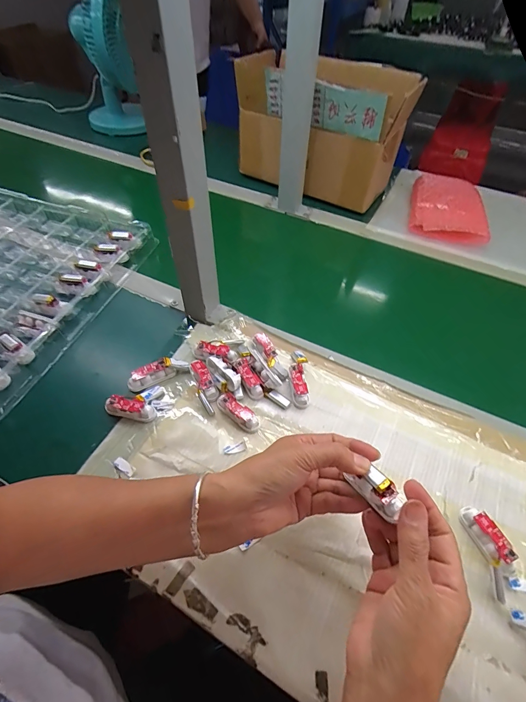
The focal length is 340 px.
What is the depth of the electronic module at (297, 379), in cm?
45.0
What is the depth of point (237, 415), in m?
0.41
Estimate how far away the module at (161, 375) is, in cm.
44.7
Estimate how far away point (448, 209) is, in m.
0.69
